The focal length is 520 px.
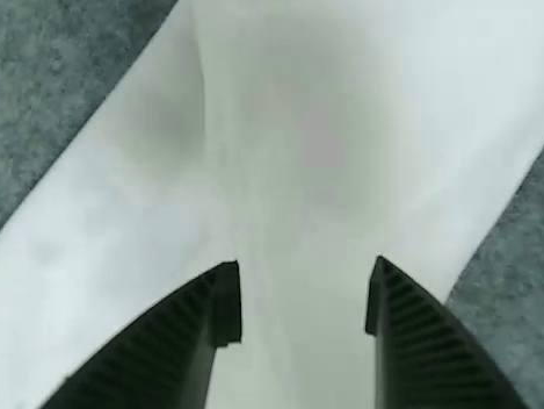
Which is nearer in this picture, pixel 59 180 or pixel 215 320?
pixel 215 320

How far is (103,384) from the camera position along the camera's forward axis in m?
0.090

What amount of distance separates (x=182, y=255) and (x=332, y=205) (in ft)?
0.170

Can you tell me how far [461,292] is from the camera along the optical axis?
17.2cm

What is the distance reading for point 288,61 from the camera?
161 millimetres

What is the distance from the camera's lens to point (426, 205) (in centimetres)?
16.3

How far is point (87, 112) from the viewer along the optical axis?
0.553 feet

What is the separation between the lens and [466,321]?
0.568ft

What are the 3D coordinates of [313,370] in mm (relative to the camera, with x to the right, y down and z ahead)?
(14, 56, 178)

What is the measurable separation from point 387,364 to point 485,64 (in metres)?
0.106

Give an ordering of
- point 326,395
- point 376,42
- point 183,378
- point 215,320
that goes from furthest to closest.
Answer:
point 326,395 → point 376,42 → point 215,320 → point 183,378

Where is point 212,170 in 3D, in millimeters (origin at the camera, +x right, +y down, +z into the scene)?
(-19, -11, 168)

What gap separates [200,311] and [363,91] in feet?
0.275

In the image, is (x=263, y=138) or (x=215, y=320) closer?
(x=215, y=320)

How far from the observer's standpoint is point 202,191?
16.9 centimetres

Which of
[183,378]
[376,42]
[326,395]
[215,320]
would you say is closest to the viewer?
[183,378]

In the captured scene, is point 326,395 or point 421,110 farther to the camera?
point 326,395

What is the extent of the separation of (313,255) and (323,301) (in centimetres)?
1.6

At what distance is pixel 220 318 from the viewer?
0.120 metres

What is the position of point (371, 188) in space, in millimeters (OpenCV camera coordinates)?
(31, -5, 163)

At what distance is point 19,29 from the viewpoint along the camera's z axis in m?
0.165

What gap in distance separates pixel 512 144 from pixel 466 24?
1.54 inches

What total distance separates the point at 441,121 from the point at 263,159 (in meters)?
0.056
